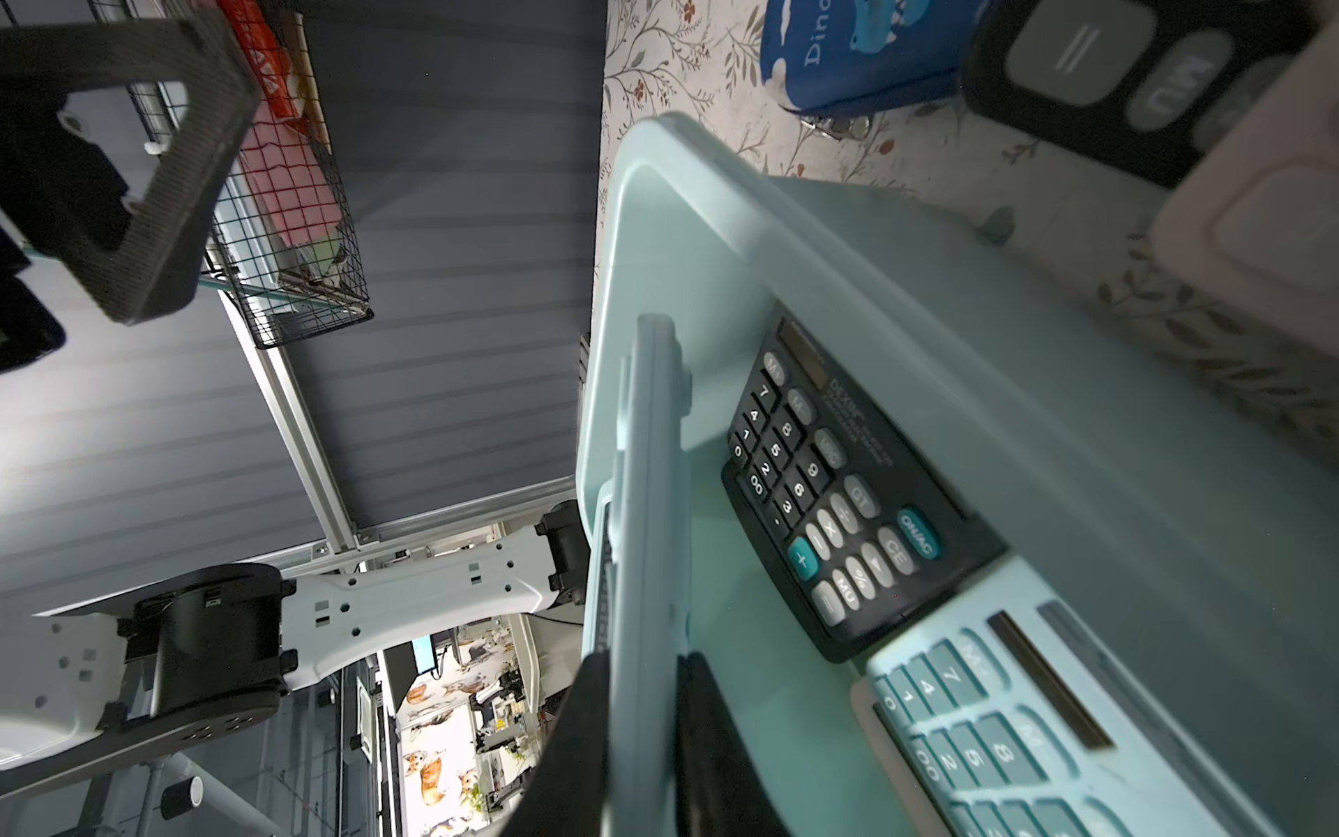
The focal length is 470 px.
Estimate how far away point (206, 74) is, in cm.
10.5
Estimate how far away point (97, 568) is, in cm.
58.2
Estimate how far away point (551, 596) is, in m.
0.405
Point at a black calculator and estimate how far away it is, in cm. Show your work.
Position in the image: (867, 538)
Edge pixels: (737, 408), (924, 610)
Span in the image = √((924 - 737)² + (610 - 408)²) = 275 px
Actual span ≈ 11.9 cm
Distance from the camera = focal length · actual span / span in the image = 470 · 11.9 / 275 = 20.3 cm
